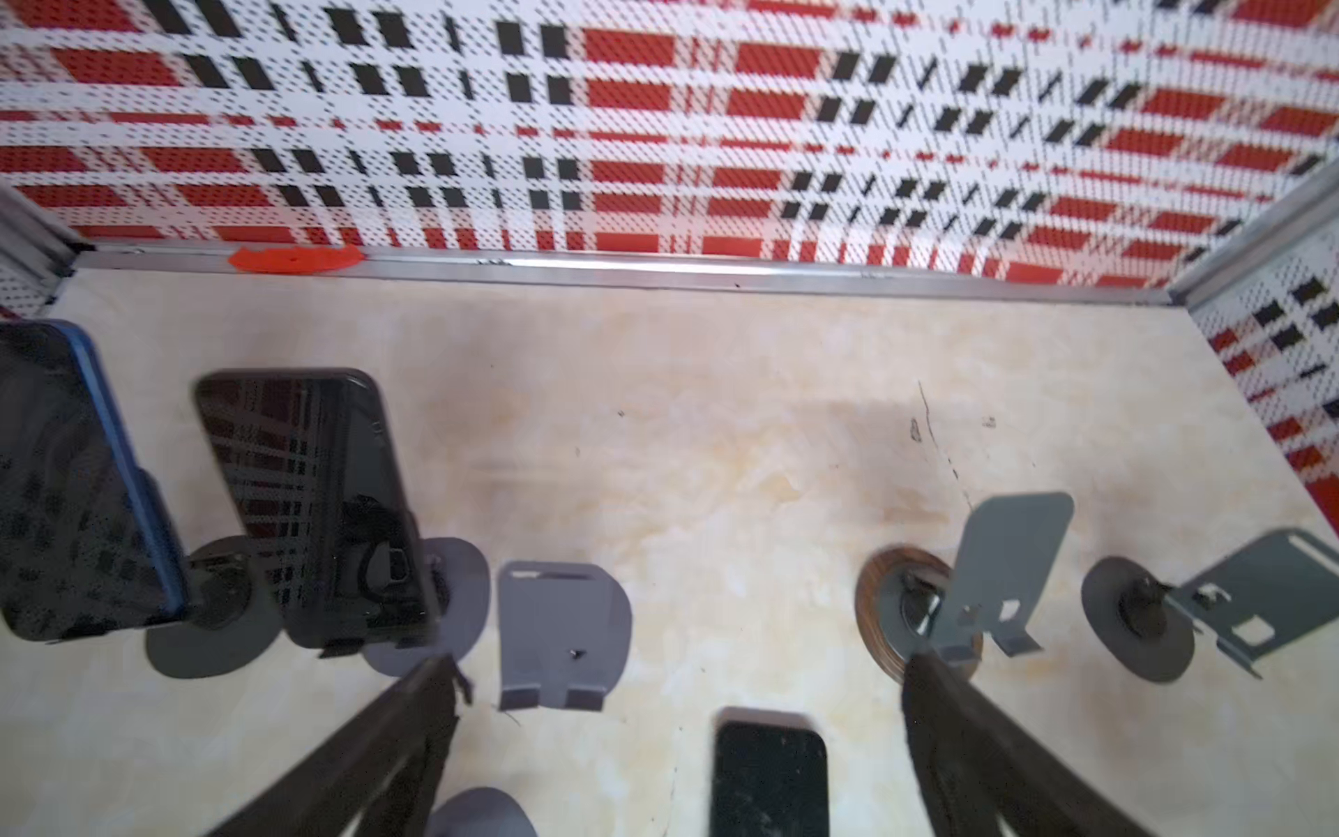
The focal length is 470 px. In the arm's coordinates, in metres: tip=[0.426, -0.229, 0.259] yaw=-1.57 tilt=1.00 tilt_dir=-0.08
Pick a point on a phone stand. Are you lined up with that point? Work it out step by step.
Phone stand: at (1025, 521)
Spot straight below the gripper: (632, 705)
Gap right in the picture ~ 0.209 m
Gap up in the picture ~ 0.078 m
Picture right, in the arm's axes = (cos(yaw), sin(yaw)) = (cos(-1.57), sin(-1.57)) = (0.001, -1.000)
Picture up, in the arm's axes = (-sin(yaw), cos(yaw)) = (1.000, 0.001)
Move = gap right * picture right + gap up * picture up = 0.209 * (0.001, -1.000) + 0.078 * (1.000, 0.001) = (0.078, -0.209) m
Target = tip + move = (0.426, -0.229) + (0.078, -0.209) = (0.504, -0.438) m
Length of the move = sqrt(0.078**2 + (-0.209)**2) = 0.223 m
Lined up (within 0.02 m)? 0.223 >= 0.02, so no
